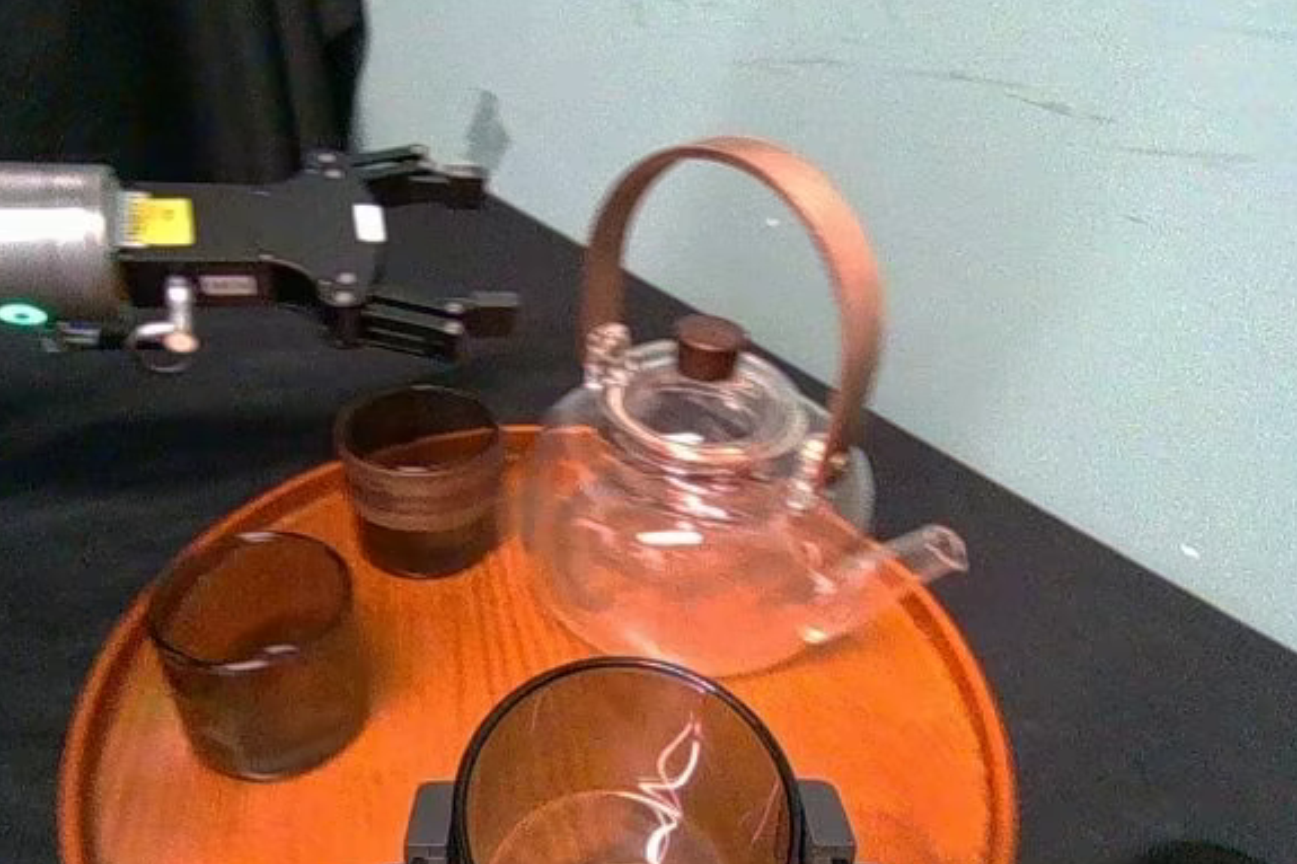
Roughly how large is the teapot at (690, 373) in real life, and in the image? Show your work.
True size ≈ 18.8 cm
Endpoints: (627, 171), (780, 662)
Size in pixels = sqrt((780 - 627)^2 + (662 - 171)^2) = 514 px
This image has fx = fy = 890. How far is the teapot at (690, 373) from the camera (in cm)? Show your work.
Depth = focal length * true size / size in pixels = 890 * 18.8 / 514 = 32.6 cm
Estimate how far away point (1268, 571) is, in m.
0.390
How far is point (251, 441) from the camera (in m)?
0.477
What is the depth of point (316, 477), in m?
0.424
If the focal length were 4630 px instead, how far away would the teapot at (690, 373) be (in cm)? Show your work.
Depth = focal length * true size / size in pixels = 4630 * 18.8 / 514 = 169.3 cm
